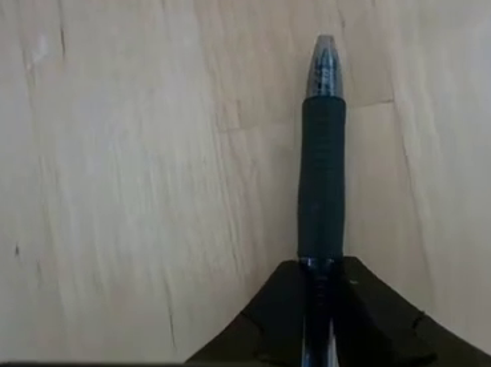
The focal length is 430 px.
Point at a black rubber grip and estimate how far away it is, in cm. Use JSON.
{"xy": [322, 109], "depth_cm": 8.6}
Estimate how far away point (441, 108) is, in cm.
8.6
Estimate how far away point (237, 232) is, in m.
0.084
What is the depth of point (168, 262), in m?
0.084
